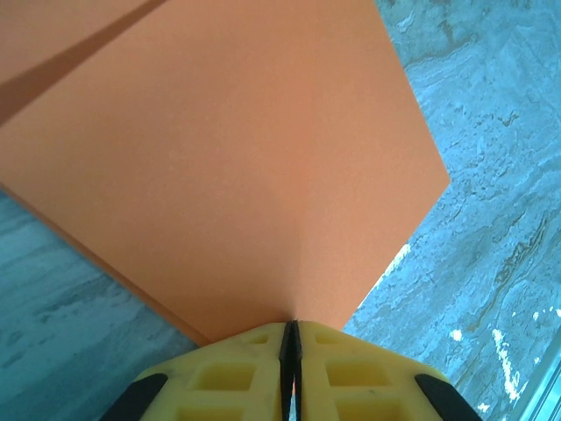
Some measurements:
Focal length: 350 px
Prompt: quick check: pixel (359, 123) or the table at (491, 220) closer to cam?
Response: pixel (359, 123)

